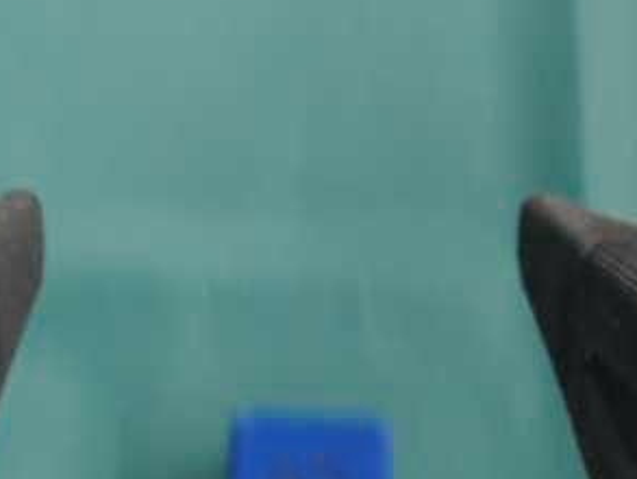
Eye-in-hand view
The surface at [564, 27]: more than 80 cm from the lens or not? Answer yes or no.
no

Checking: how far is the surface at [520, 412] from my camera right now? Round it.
The surface at [520, 412] sits 38 cm from the camera.

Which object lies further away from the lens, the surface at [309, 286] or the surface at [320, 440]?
In terms of distance to the camera, between the surface at [309, 286] and the surface at [320, 440] the larger belongs to the surface at [309, 286].

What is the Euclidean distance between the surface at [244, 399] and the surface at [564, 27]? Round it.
The straight-line distance between the surface at [244, 399] and the surface at [564, 27] is 15 cm.

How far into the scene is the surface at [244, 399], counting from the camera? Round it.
Seen from the camera, the surface at [244, 399] lies at a depth of 37 cm.

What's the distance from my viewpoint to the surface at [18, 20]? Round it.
Along the camera's viewing axis, the surface at [18, 20] is 41 cm out.

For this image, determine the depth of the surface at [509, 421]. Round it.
Along the camera's viewing axis, the surface at [509, 421] is 38 cm out.

